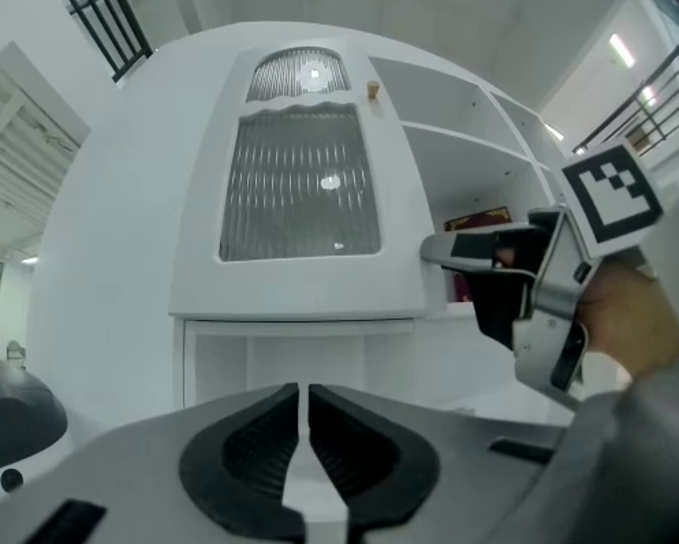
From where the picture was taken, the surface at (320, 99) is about 11.5 inches away.
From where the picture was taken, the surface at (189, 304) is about 7.4 inches away.
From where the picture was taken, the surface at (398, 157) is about 10.2 inches away.
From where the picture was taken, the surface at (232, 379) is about 11.8 inches away.
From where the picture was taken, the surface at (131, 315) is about 14.5 inches away.
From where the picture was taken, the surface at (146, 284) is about 15.5 inches away.
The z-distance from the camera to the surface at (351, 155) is 10.8 inches.
